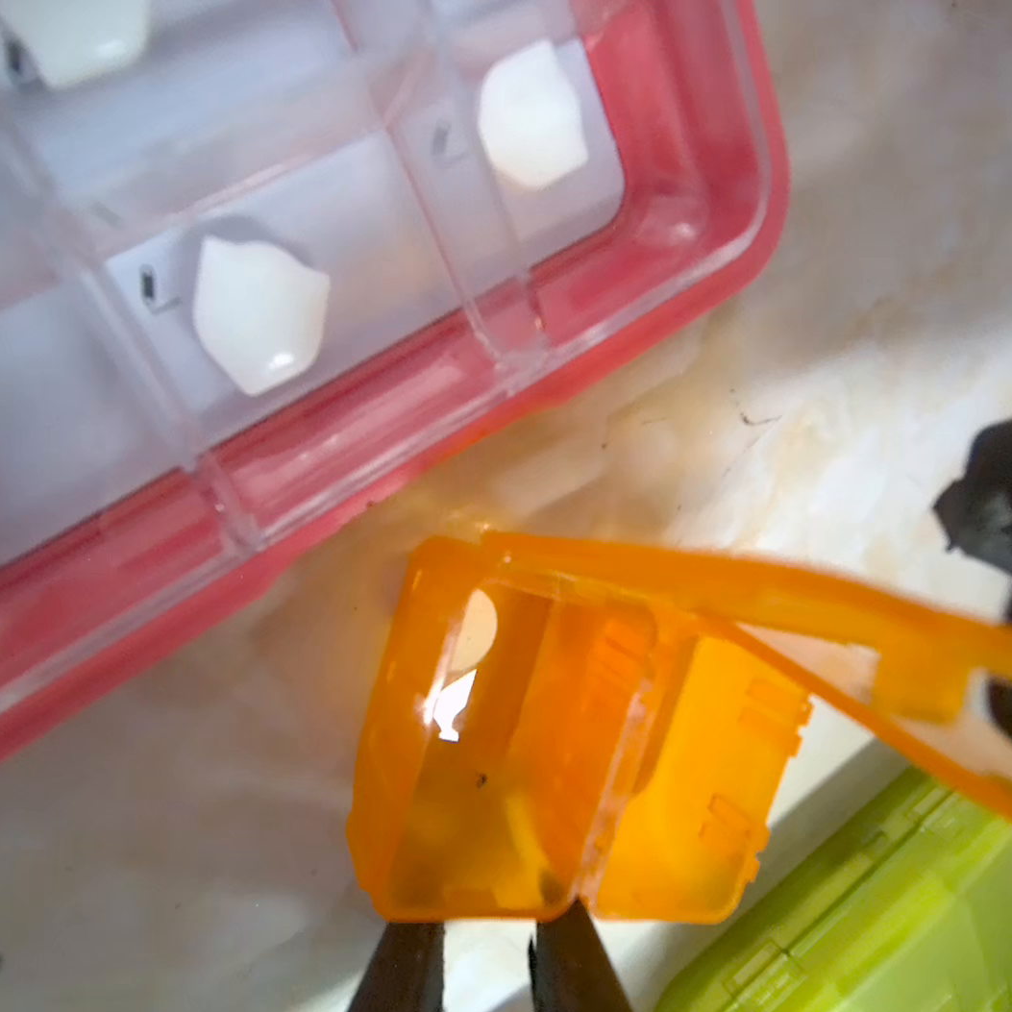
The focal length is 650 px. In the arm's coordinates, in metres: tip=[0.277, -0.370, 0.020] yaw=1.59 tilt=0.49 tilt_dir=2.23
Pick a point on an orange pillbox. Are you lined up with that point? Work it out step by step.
Orange pillbox: at (551, 777)
Where the gripper would land: (460, 894)
Offset right in the image ≈ 0.008 m
Offset up in the image ≈ 0.024 m
Image right, in the arm's axes = (cos(yaw), sin(yaw)) = (cos(1.59), sin(1.59)) = (-0.019, 1.000)
Image up, in the arm's axes = (-sin(yaw), cos(yaw)) = (-1.000, -0.019)
Move = offset right × image right + offset up × image up = 0.008 × (-0.019, 1.000) + 0.024 × (-1.000, -0.019) = (-0.024, 0.008) m
Target = tip + move = (0.277, -0.370) + (-0.024, 0.008) = (0.253, -0.362) m
Length of the move = √((-0.024)² + 0.008²) = 0.025 m
Lined up (within 0.02 m)? 0.025 ≥ 0.02, so no
